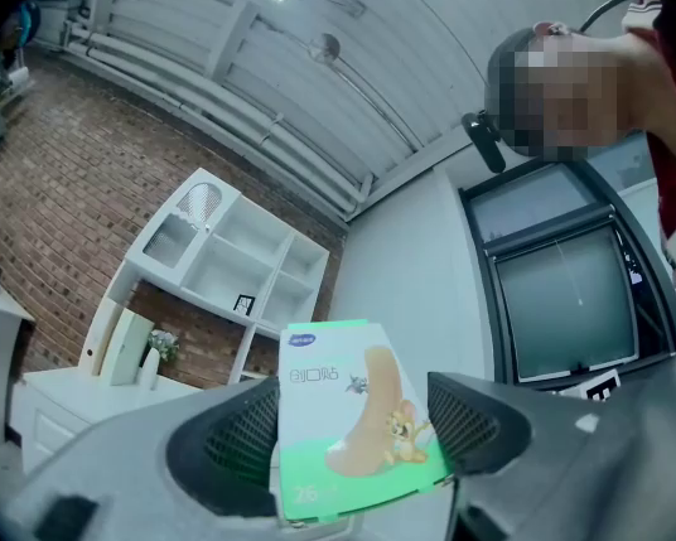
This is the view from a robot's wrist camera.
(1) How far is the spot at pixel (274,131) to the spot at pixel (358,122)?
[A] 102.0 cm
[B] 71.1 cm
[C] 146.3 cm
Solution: B
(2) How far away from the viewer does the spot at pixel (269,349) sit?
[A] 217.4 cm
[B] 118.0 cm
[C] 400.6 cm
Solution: B
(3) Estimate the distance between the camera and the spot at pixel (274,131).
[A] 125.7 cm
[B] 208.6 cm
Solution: A
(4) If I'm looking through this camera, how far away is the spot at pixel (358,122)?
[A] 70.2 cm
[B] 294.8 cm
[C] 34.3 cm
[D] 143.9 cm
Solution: D
